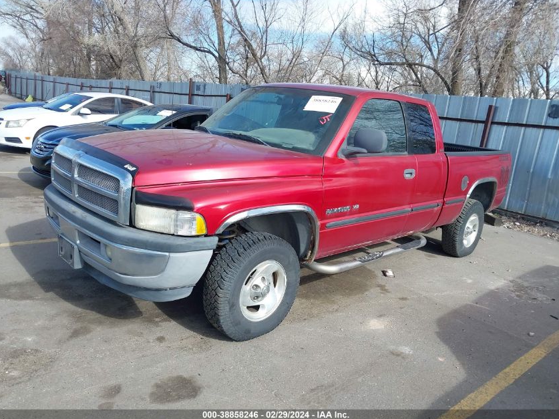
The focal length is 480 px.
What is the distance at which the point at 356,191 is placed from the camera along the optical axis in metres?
4.19

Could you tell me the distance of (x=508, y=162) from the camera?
21.3ft

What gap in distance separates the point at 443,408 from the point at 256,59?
15.7 m

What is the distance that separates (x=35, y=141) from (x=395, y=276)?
6.06m

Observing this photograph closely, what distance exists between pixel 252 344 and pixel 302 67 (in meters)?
15.5

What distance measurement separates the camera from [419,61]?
15.8 m

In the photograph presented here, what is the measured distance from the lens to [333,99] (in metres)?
4.32

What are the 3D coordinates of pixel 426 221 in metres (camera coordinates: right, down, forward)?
(1.62, 0.13, 5.26)

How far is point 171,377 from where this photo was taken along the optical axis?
3108mm

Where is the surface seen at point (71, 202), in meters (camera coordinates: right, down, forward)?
(-1.61, -0.05, 3.70)

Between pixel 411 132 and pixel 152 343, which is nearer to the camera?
pixel 152 343

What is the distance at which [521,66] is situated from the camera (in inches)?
540

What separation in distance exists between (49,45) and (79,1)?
64.3 feet

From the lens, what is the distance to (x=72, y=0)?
2402 cm

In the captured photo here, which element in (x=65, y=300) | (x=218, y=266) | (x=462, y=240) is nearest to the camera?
(x=218, y=266)

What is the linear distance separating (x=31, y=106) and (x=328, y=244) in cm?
1012

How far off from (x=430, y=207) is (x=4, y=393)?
164 inches

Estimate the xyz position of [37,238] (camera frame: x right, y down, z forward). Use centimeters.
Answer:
(-278, 34, 550)

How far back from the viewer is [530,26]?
11.9m

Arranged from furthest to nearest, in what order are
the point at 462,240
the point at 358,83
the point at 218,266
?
the point at 358,83, the point at 462,240, the point at 218,266

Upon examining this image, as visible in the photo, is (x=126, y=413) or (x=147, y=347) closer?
(x=126, y=413)

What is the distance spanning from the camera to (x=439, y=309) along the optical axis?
4584 millimetres

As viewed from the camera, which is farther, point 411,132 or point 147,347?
point 411,132
